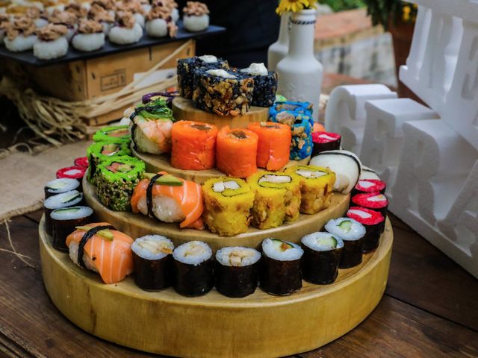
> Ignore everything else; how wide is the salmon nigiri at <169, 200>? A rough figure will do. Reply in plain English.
Edge to edge, the salmon nigiri at <169, 200> spans 35 mm.
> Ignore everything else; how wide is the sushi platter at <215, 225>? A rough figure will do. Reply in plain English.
Edge to edge, the sushi platter at <215, 225> spans 271 mm.
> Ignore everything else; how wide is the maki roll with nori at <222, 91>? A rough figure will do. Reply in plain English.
Edge to edge, the maki roll with nori at <222, 91> spans 47 mm.
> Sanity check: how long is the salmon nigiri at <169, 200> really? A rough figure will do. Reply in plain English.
The estimated length of the salmon nigiri at <169, 200> is 55 mm.
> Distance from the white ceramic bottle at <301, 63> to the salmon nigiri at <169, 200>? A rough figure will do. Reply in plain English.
Taking depth into account, the salmon nigiri at <169, 200> and the white ceramic bottle at <301, 63> are 312 mm apart.
